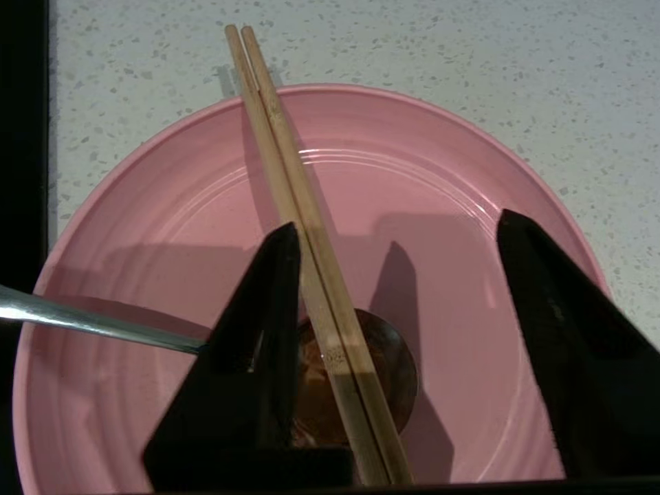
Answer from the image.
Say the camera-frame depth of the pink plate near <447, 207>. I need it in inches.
7.7in

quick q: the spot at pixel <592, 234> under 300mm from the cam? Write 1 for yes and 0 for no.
1

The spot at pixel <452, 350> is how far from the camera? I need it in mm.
176mm

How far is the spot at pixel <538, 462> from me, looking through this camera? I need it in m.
0.157m

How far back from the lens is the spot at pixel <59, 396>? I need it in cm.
14.1cm

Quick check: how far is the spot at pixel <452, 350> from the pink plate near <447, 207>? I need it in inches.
2.5in

